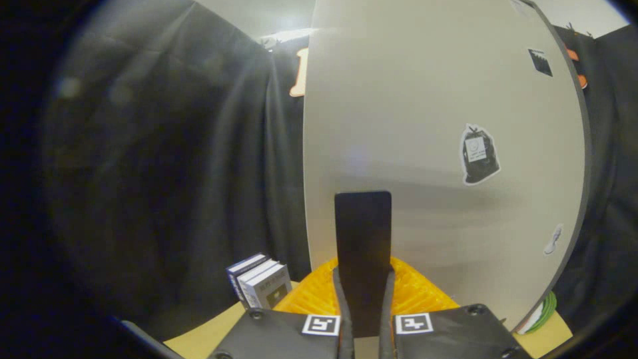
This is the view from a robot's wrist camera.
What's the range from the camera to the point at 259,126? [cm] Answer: About 93.0 cm.
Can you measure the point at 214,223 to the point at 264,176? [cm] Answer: About 32.6 cm.
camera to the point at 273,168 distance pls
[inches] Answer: About 37.0 in.
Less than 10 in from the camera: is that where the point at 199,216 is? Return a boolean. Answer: False
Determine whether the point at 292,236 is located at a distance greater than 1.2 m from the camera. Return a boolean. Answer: False
